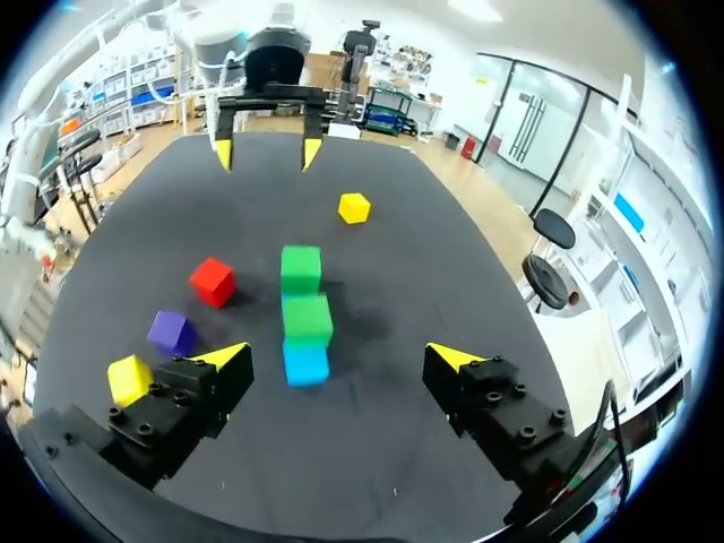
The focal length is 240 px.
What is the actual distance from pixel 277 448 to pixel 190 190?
374mm

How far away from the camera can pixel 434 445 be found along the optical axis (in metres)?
0.150

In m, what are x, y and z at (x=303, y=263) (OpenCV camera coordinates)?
(-0.033, 0.000, 0.184)

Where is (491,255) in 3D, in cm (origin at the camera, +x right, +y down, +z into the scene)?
(24.9, -1.3, 35.5)

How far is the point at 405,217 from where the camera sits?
36.8 centimetres

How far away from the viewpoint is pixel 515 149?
3.012 meters

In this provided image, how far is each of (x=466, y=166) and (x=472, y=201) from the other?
4.896 feet

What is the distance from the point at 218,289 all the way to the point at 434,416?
0.731 ft

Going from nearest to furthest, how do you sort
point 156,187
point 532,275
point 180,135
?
point 156,187, point 532,275, point 180,135

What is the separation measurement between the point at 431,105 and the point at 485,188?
2.033 m

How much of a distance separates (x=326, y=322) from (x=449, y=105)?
5.383m

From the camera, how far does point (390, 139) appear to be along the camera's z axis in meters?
3.416

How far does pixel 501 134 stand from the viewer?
10.526ft

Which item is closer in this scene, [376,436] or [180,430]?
[180,430]

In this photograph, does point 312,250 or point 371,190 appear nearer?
point 312,250

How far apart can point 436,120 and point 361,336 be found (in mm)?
5192

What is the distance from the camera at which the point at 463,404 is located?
0.064m

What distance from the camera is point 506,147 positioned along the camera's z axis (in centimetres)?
319.9

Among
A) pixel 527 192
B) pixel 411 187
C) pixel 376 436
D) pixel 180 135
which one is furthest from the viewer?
pixel 527 192

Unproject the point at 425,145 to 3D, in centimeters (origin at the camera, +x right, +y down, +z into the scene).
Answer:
(141.9, -209.0, 371.3)

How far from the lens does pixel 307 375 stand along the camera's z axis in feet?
0.509

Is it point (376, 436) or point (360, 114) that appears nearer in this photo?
point (376, 436)

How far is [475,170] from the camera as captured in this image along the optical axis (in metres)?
3.490
